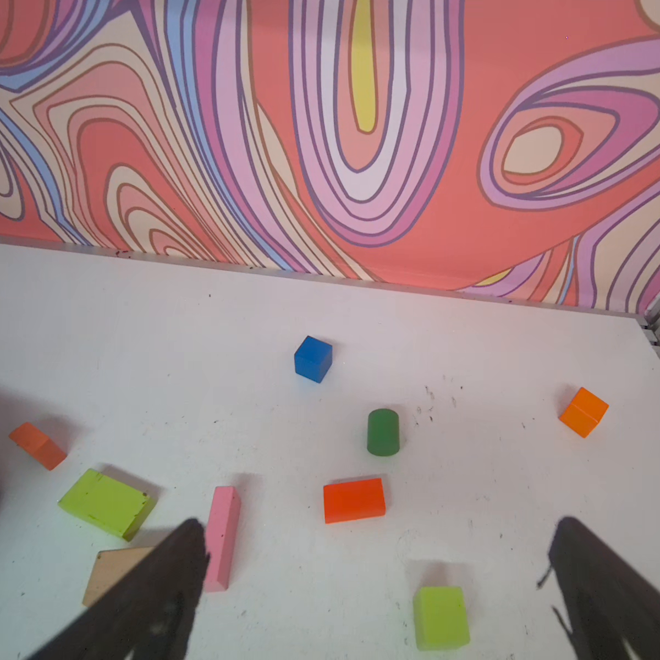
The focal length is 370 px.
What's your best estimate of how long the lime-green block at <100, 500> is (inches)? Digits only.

2.5

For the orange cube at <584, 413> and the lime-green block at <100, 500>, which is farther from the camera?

orange cube

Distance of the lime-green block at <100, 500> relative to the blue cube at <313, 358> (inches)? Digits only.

8.0

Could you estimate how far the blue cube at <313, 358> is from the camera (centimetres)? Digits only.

38.5

